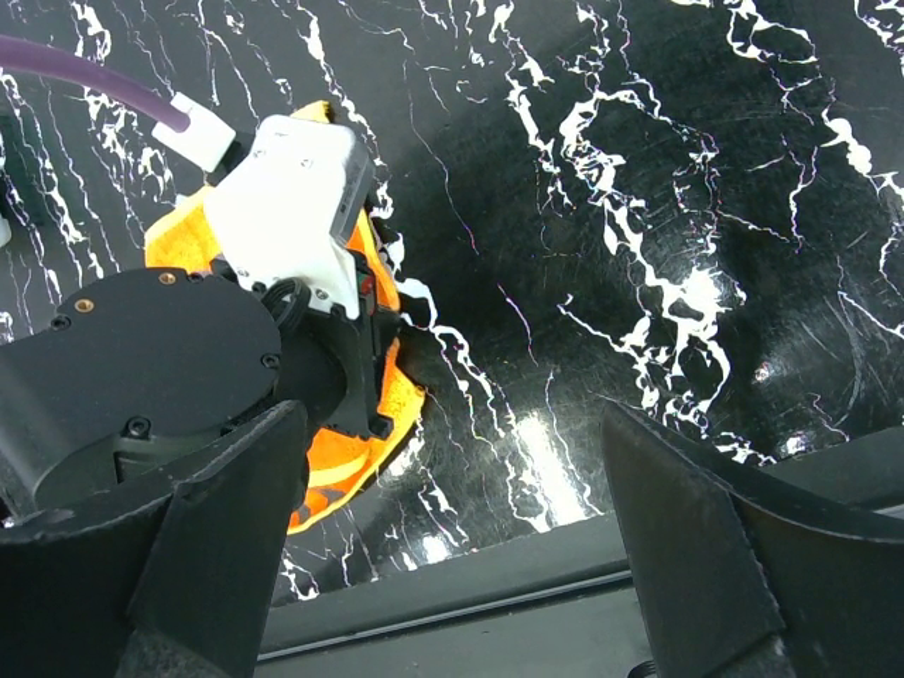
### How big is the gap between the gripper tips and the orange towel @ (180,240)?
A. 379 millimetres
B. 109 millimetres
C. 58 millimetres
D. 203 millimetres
A

